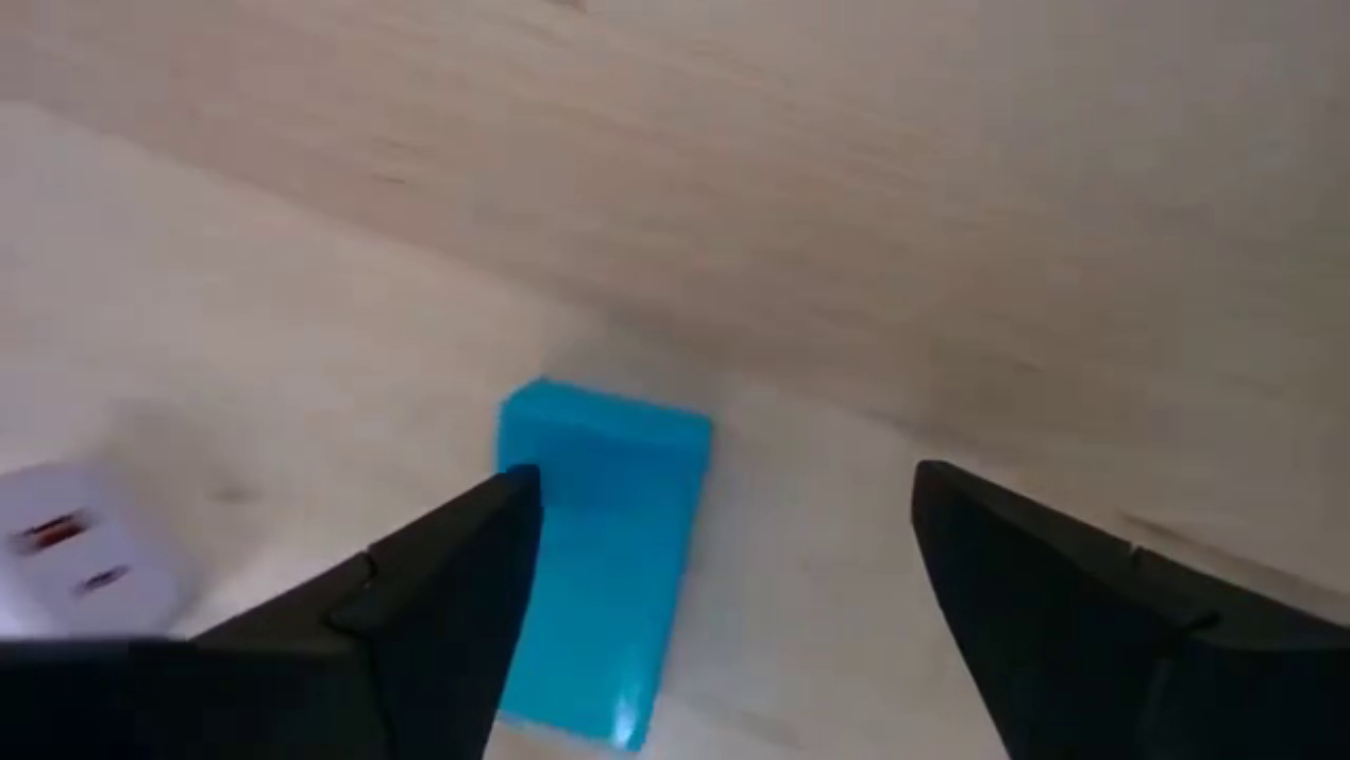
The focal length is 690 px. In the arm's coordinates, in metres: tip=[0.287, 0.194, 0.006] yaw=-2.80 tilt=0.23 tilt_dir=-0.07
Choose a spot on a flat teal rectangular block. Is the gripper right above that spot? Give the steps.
Flat teal rectangular block: pixel (602, 560)
Going straight down, the gripper lands at: (749, 460)
Error right in the picture ≈ -0.023 m
Error up in the picture ≈ -0.013 m
Picture right, in the arm's axes = (cos(yaw), sin(yaw)) = (cos(-2.80), sin(-2.80)) = (-0.942, -0.335)
Picture up, in the arm's axes = (-sin(yaw), cos(yaw)) = (0.335, -0.942)
Move = error right · picture right + error up · picture up = -0.023 · (-0.942, -0.335) + (-0.013) · (0.335, -0.942) = (0.017, 0.020) m
Goal = tip + move = (0.287, 0.194) + (0.017, 0.020) = (0.304, 0.214) m
Distance to move = √(0.017² + 0.020²) = 0.026 m
Lined up (within 0.02 m)? 0.026 ≥ 0.02, so no
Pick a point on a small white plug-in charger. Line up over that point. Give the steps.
Small white plug-in charger: pixel (62, 554)
Going straight down, the gripper lands at: (749, 460)
Error right in the picture ≈ -0.136 m
Error up in the picture ≈ -0.024 m
Picture right, in the arm's axes = (cos(yaw), sin(yaw)) = (cos(-2.80), sin(-2.80)) = (-0.942, -0.335)
Picture up, in the arm's axes = (-sin(yaw), cos(yaw)) = (0.335, -0.942)
Move = error right · picture right + error up · picture up = -0.136 · (-0.942, -0.335) + (-0.024) · (0.335, -0.942) = (0.120, 0.068) m
Goal = tip + move = (0.287, 0.194) + (0.120, 0.068) = (0.407, 0.262) m
Distance to move = √(0.120² + 0.068²) = 0.138 m
Already lined up (within 0.02 m)? 0.138 ≥ 0.02, so no
